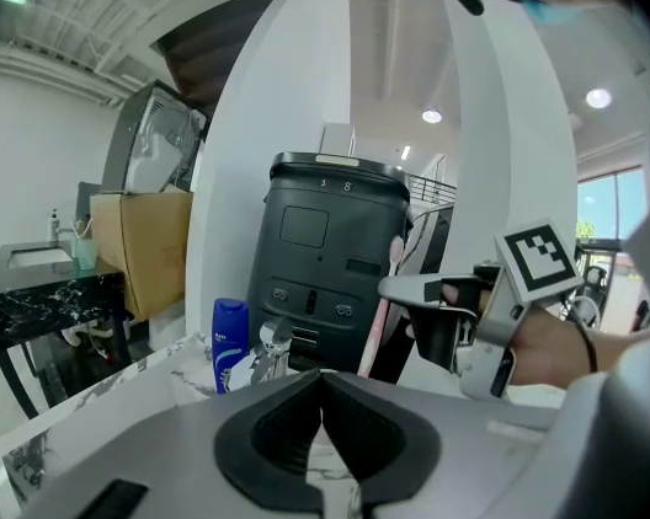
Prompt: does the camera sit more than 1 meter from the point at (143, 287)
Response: no

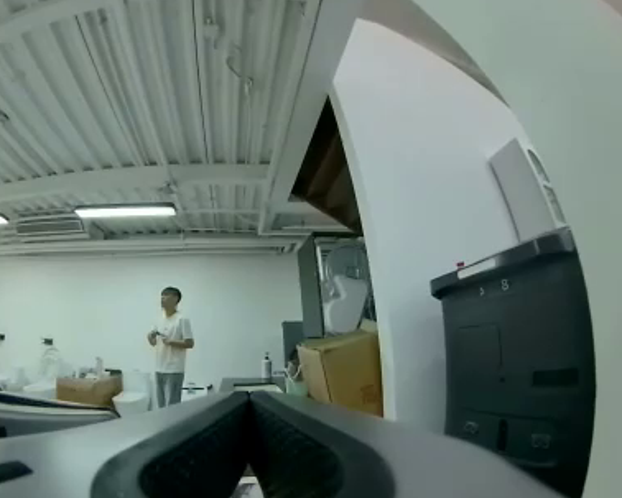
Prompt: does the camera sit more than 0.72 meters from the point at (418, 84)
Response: yes

